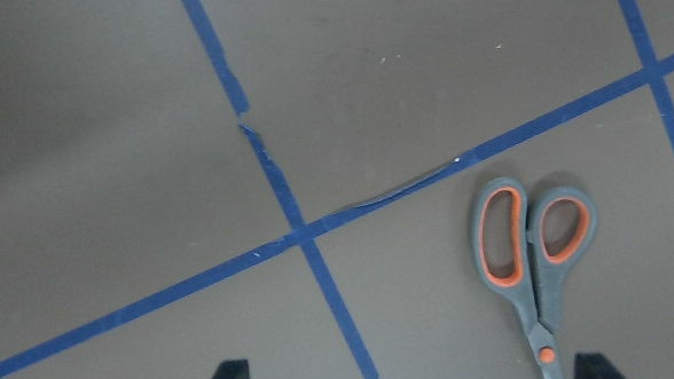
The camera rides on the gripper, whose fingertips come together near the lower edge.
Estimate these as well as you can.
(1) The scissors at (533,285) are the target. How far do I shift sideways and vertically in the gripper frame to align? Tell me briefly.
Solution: Shift 9.1 cm right and 3.1 cm down.
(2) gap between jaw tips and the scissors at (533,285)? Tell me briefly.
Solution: Close to 20.1 cm.
